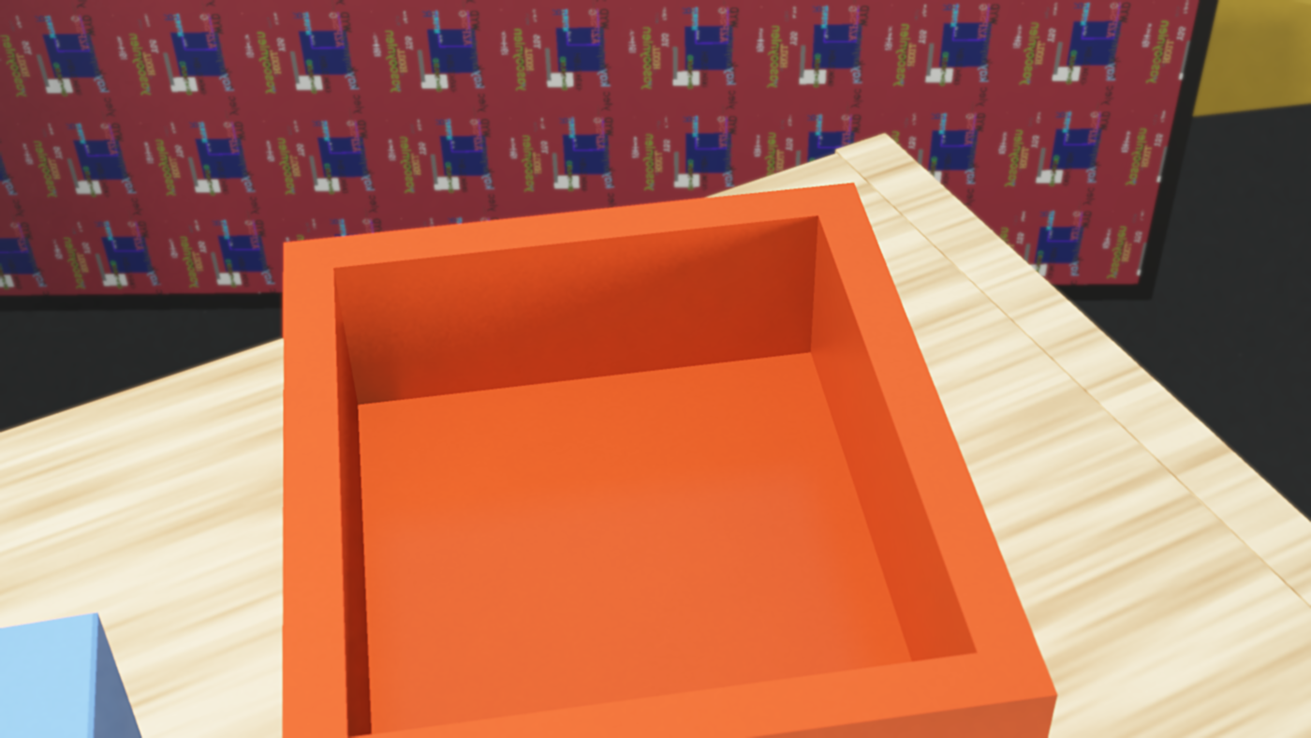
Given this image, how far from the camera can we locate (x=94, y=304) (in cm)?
88.8

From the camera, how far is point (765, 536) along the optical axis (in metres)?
0.244

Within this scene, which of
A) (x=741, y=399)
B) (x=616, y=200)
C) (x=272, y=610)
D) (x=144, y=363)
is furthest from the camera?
(x=144, y=363)

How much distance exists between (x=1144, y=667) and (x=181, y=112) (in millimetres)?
662

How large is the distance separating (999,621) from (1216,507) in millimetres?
66

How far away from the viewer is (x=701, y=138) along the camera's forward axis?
0.817 metres

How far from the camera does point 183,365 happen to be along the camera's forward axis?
1.046m

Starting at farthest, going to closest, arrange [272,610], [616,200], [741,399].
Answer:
[616,200] → [741,399] → [272,610]

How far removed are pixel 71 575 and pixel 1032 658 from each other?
0.433 feet

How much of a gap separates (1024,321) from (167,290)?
2.208 ft

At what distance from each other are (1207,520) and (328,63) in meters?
0.607

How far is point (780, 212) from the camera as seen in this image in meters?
0.254

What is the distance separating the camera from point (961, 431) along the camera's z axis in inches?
10.33

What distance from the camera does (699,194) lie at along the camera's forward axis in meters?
0.839

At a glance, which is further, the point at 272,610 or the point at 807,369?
the point at 807,369

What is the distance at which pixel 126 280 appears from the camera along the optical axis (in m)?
0.876

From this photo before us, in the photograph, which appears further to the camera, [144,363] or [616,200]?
[144,363]

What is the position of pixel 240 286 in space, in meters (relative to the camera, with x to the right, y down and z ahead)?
(-0.206, -0.041, 0.878)

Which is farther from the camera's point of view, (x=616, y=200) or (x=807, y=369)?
(x=616, y=200)

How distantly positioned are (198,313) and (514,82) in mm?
369

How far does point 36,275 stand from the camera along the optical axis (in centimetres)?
87.5

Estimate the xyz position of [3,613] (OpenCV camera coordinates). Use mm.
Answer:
(-88, 33, 240)

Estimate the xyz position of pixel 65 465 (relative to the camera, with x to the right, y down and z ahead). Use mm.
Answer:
(-87, 14, 260)
